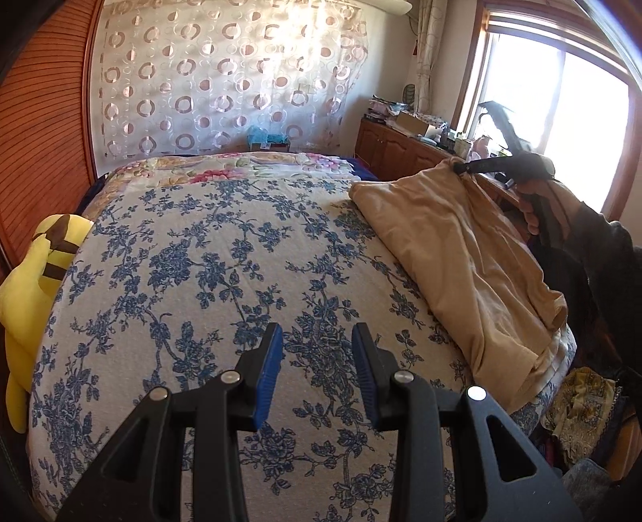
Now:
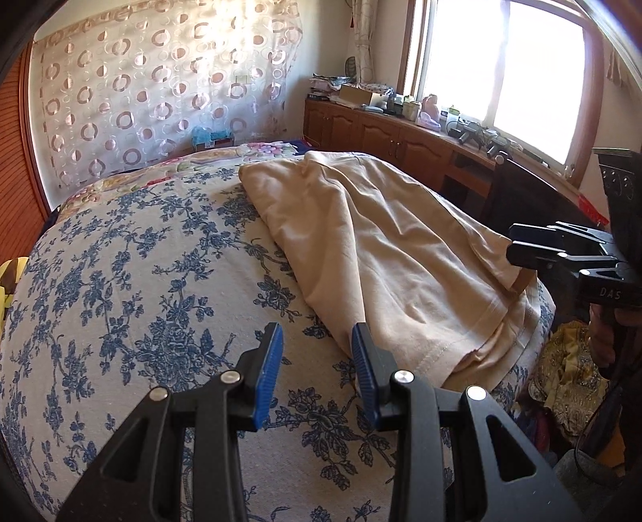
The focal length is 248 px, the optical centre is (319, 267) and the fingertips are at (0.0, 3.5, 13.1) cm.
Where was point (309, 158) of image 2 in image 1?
[421, 187]
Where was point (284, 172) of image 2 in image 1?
[396, 197]
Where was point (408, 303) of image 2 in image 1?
[496, 324]
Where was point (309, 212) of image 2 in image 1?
[429, 239]
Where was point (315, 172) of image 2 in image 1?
[431, 203]
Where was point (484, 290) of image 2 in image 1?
[537, 323]
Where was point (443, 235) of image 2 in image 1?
[510, 276]
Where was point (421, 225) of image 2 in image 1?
[498, 267]
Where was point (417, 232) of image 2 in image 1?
[495, 272]
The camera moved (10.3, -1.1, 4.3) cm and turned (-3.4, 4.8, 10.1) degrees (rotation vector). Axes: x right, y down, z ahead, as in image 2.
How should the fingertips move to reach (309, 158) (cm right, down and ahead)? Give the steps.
In image 1: (421, 187)
Lens distortion: too large to triangulate
Depth ≈ 30.6 cm
Right of the camera ≈ -1.3 cm
Down from the camera ≈ -14.4 cm
From the fingertips = (right, down, depth) - fingertips = (-1.3, -14.4, 30.6) - (0.0, 3.5, 13.1) = (-1.3, -17.9, 17.5) cm
Would closing now pinch that exact spot? no
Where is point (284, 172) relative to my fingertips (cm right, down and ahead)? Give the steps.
In image 1: (396, 197)
Lens distortion: too large to triangulate
Depth ≈ 29.5 cm
Right of the camera ≈ -4.3 cm
Down from the camera ≈ -12.0 cm
From the fingertips = (right, down, depth) - fingertips = (-4.3, -12.0, 29.5) - (0.0, 3.5, 13.1) = (-4.3, -15.5, 16.4) cm
Would closing now pinch that exact spot? no
